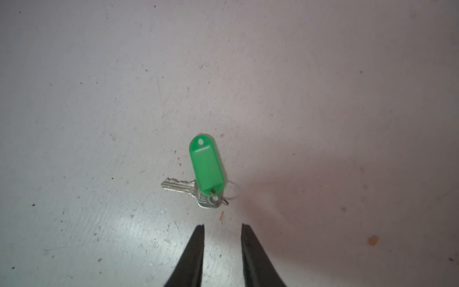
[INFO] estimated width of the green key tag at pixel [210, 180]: 2.2 cm
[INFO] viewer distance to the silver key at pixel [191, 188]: 13.9 cm
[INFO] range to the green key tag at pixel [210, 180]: 13.4 cm
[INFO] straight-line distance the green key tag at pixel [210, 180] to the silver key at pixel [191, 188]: 1.9 cm
